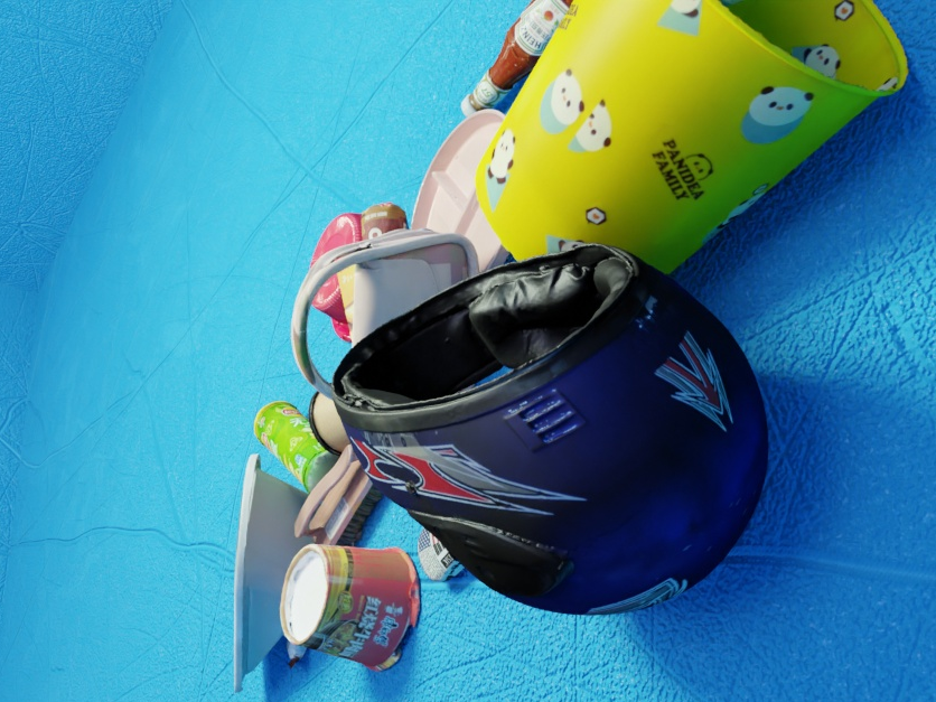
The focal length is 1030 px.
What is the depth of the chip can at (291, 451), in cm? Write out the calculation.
Edge pixels: (261, 407), (324, 475)
Real span parallel to the image plane ~ 12.2 cm
Span in pixels = sqrt((324 - 261)**2 + (475 - 407)**2) = 93 px
Depth = focal length * real span / span in pixels = 1030 * 12.2 / 93 = 135.1 cm
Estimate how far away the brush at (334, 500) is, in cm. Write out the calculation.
Edge pixels: (356, 455), (296, 537)
Real span parallel to the image plane ~ 12.2 cm
Span in pixels = sqrt((356 - 296)**2 + (537 - 455)**2) = 102 px
Depth = focal length * real span / span in pixels = 1030 * 12.2 / 102 = 123.2 cm
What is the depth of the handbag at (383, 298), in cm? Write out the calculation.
Edge pixels: (302, 376), (462, 235)
Real span parallel to the image plane ~ 21.8 cm
Span in pixels = sqrt((462 - 302)**2 + (376 - 235)**2) = 213 px
Depth = focal length * real span / span in pixels = 1030 * 21.8 / 213 = 105.4 cm
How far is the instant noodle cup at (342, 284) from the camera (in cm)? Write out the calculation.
Edge pixels: (398, 205), (336, 332)
Real span parallel to the image plane ~ 18.9 cm
Span in pixels = sqrt((398 - 336)**2 + (332 - 205)**2) = 141 px
Depth = focal length * real span / span in pixels = 1030 * 18.9 / 141 = 138.1 cm
